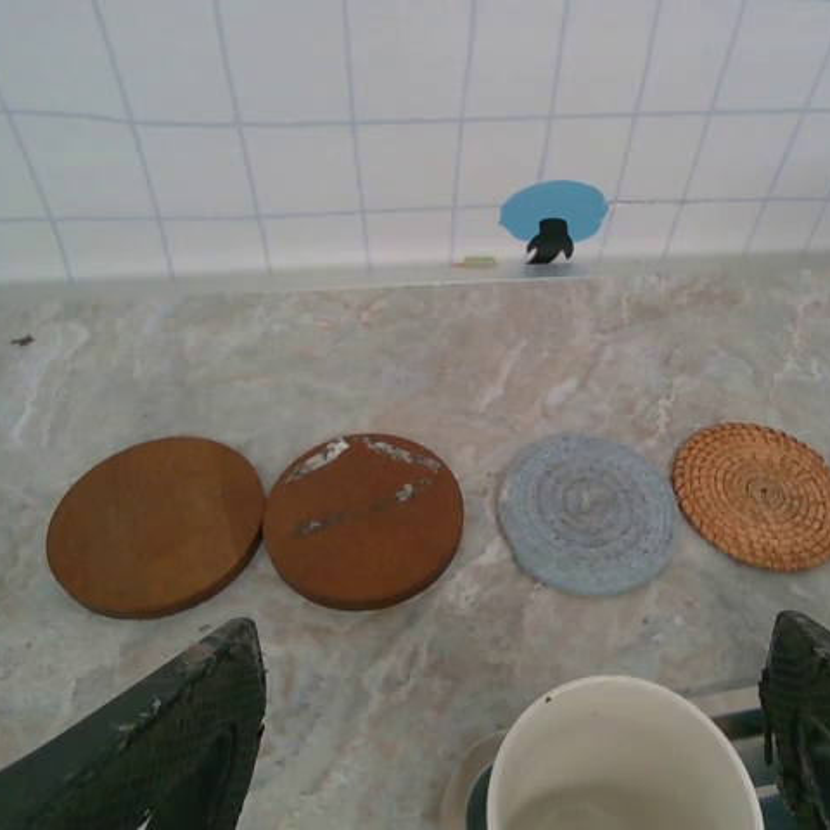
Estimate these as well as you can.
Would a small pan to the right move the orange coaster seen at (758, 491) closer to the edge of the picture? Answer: No.
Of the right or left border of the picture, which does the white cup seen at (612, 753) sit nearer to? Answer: Right.
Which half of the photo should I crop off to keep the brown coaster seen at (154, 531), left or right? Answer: Right.
